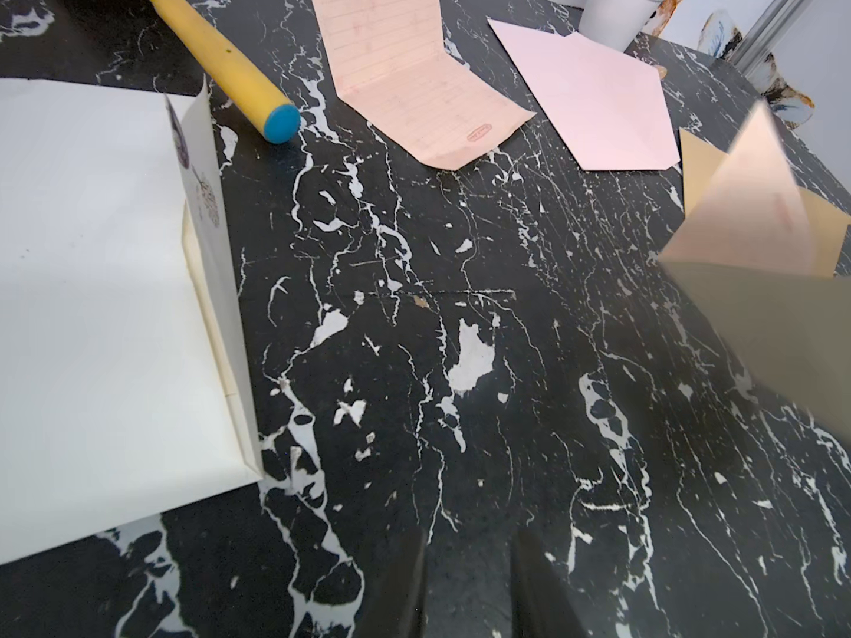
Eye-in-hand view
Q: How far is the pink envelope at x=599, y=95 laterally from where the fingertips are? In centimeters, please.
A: Right 13.6 centimeters.
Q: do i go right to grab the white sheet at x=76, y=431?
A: No.
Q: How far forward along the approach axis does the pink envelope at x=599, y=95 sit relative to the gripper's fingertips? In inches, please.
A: 16.4 inches.
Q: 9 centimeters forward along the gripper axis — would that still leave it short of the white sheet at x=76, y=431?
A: No.
